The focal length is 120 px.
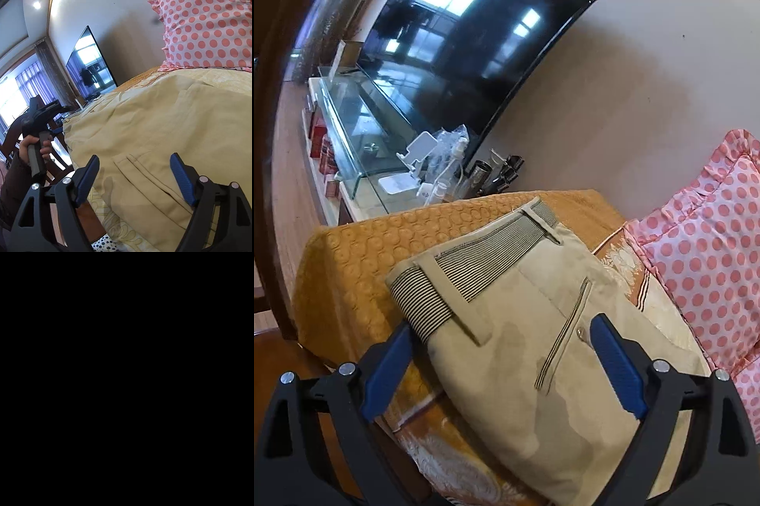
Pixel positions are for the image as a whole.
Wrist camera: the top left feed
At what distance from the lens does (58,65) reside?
248.6 centimetres

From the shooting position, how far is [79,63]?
1105 mm

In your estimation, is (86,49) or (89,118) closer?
(89,118)

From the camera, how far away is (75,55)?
3.484 feet

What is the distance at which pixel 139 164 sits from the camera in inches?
4.91

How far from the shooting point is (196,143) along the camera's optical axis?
0.370 feet

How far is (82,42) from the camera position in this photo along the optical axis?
0.803 m

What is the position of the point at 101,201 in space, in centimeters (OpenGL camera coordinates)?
(-3.0, -8.7, -11.6)

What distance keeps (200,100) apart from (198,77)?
168 millimetres

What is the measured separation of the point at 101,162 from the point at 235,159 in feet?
0.520

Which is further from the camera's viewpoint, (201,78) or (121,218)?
(201,78)

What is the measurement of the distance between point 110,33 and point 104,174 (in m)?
0.989

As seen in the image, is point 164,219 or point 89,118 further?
point 89,118

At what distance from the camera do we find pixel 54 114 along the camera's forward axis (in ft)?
0.904

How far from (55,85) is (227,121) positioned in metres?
3.370

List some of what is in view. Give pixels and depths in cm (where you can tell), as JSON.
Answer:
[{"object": "television", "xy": [91, 60], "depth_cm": 87.6}, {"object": "polka-dot pillow", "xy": [213, 35]}]

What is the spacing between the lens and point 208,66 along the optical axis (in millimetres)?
291

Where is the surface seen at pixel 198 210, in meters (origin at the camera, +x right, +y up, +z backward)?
(0.039, -0.047, -0.045)
